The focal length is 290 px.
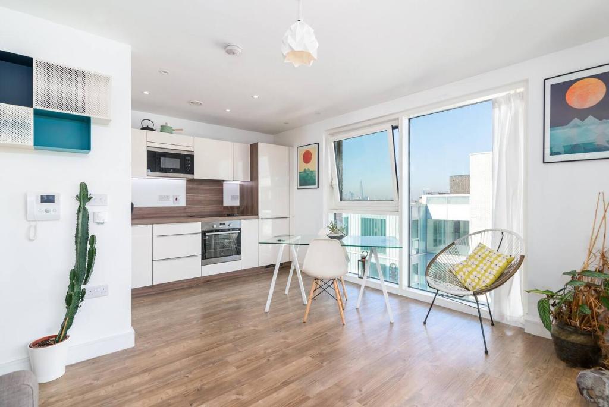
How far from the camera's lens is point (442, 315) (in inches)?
124

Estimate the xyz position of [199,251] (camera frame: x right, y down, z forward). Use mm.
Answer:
(-1561, 717, 4324)

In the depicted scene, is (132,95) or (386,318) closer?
(386,318)

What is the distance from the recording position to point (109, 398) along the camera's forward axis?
182 cm

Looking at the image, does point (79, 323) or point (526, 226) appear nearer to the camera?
point (79, 323)

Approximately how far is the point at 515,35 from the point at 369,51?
3.71 feet

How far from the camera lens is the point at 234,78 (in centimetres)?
314

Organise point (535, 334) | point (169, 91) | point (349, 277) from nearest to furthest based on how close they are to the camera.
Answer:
1. point (535, 334)
2. point (169, 91)
3. point (349, 277)

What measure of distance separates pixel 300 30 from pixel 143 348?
2.67 m

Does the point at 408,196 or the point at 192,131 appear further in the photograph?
the point at 192,131

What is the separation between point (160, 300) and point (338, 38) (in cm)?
355

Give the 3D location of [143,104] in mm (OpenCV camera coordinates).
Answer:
(-2209, -1358, 3977)

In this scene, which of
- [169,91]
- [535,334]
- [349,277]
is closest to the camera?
[535,334]

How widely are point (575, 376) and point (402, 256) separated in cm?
199

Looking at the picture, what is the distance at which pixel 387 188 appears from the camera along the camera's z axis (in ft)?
13.5

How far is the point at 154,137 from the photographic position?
412 centimetres

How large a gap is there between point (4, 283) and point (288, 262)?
394cm

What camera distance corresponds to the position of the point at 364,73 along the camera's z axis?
3.01 metres

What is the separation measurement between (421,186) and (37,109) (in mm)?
3786

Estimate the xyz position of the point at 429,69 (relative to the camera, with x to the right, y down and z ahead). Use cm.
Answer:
(125, -134, 290)

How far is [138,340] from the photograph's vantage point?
2.58 meters

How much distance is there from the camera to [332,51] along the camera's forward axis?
256 cm

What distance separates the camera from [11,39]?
6.59 feet
